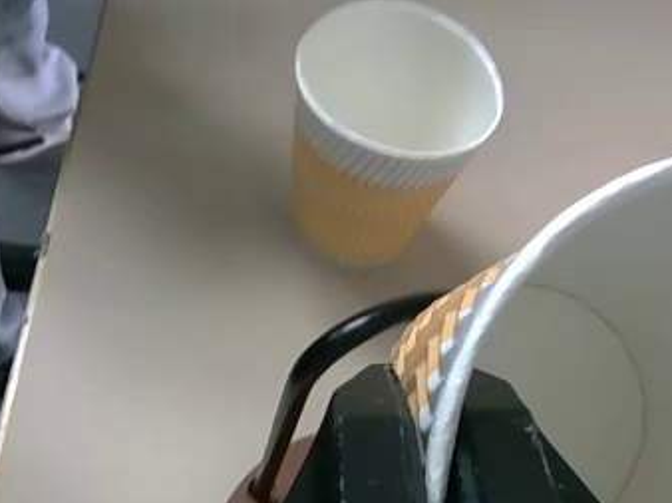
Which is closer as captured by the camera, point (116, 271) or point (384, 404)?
point (384, 404)

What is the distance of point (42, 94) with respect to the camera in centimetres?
111.8

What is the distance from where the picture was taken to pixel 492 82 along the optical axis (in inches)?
10.95

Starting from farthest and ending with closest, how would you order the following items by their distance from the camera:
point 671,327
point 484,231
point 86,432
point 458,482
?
point 484,231 > point 86,432 > point 671,327 > point 458,482

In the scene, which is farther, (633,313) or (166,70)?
(166,70)

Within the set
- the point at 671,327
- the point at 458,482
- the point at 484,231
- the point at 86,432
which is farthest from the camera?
the point at 484,231

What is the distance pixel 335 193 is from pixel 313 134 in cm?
2.7

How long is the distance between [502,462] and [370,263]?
0.260 metres

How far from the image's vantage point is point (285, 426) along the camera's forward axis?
0.207m

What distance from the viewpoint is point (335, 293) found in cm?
32.2

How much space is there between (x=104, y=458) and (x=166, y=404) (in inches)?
1.12

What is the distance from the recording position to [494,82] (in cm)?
27.7

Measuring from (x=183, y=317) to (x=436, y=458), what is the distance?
0.240 meters

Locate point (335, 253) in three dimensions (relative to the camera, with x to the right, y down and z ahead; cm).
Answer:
(0.0, 0.1, 32.6)

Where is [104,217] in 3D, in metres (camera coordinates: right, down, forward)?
(-0.093, -0.013, 0.316)

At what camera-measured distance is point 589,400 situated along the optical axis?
0.475 feet

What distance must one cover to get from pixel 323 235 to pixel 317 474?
0.246 metres

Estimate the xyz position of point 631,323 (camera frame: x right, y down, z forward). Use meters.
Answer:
(0.052, 0.013, 0.137)

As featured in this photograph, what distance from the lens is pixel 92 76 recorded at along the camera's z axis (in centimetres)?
35.3

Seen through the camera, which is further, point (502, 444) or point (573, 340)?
point (573, 340)

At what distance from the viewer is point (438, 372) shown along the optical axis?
7.8cm

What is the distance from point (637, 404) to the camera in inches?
5.75

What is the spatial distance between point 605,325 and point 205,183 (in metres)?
0.226
